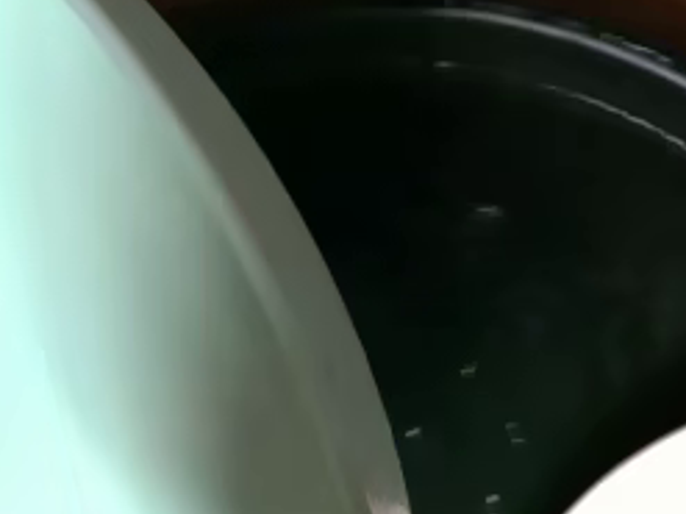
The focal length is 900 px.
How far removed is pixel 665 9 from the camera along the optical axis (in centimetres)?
23.8

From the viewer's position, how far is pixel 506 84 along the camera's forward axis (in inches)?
9.39

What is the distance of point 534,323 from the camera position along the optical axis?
0.241 meters

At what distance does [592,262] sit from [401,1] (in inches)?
3.36

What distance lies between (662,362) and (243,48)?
14.0 centimetres

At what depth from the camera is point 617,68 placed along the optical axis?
0.776ft

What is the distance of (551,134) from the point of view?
0.783 feet

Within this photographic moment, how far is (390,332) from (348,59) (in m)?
0.073

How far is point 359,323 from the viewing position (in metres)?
0.243

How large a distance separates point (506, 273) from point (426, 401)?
4.1 centimetres

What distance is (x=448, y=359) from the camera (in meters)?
0.242

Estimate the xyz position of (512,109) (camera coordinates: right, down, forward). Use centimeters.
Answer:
(4.5, -3.9, 23.9)

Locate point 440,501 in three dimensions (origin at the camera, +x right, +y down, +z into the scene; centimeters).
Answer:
(2.7, 6.7, 24.3)

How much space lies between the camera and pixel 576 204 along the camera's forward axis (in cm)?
23.9

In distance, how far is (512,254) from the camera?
0.789 ft

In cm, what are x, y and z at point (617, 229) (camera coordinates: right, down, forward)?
(7.4, -0.7, 23.9)

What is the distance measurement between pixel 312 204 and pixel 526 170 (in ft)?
0.189

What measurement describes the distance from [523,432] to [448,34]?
108 millimetres
